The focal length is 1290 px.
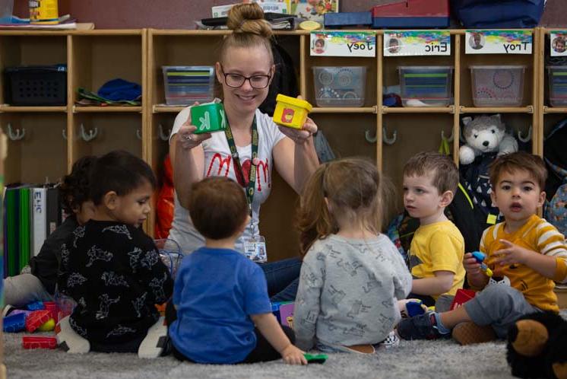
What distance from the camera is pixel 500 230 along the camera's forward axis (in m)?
4.34

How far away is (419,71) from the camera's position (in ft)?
21.6

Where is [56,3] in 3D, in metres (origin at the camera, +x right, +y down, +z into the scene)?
(-1.17, -0.96, 6.66)

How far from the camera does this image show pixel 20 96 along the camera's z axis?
260 inches

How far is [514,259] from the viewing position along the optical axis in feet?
12.8

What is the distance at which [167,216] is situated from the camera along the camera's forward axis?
649 cm

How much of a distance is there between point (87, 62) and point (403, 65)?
5.57ft

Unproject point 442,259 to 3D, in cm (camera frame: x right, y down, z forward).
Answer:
(53, 23, 432)

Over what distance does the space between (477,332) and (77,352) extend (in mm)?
1227

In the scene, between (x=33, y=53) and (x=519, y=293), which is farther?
(x=33, y=53)

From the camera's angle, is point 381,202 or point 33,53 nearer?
point 381,202

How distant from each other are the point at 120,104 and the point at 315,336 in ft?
10.2

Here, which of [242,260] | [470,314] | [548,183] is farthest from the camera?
[548,183]

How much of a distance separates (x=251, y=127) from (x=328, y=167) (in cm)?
137

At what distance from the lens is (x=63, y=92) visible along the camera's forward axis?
6.59 metres

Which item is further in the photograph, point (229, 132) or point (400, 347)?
point (229, 132)

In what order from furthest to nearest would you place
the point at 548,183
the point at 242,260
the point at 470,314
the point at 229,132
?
the point at 548,183, the point at 229,132, the point at 470,314, the point at 242,260

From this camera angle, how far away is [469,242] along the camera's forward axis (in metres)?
6.06

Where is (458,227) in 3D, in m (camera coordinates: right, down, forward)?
(0.83, 0.18, 6.13)

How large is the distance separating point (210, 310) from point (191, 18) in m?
3.96

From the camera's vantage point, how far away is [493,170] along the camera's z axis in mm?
4368

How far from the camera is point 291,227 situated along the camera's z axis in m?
7.00

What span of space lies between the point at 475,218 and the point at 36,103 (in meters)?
2.30
